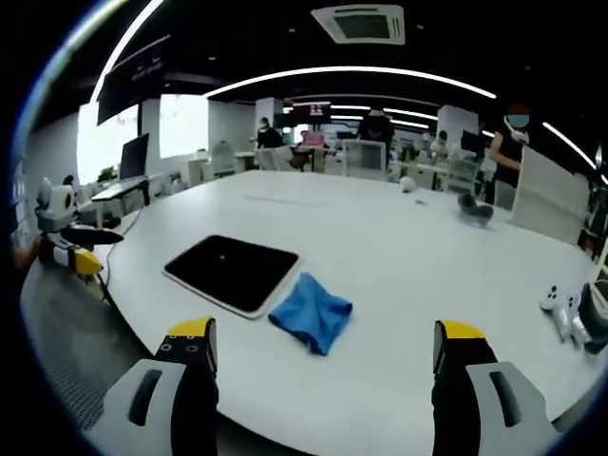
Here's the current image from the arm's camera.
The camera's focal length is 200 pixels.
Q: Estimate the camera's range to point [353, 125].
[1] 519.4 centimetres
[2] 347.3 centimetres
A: 1
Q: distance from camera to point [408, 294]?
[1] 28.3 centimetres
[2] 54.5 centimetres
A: 1
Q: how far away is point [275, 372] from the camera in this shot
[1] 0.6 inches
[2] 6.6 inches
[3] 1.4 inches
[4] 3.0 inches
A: 2
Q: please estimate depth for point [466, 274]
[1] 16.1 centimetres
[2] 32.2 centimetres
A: 2
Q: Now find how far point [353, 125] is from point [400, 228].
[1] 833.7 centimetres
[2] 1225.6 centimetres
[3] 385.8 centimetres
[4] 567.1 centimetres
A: 4
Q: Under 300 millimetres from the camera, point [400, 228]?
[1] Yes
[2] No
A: 2
